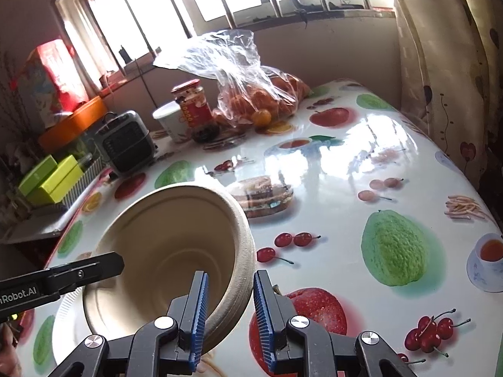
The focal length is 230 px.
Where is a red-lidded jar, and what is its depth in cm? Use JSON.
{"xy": [189, 95], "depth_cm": 42.3}
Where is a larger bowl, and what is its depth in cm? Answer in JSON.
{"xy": [182, 228], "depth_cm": 18.6}
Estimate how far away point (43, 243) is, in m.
0.870
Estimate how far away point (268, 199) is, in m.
0.296
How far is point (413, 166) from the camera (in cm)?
23.3
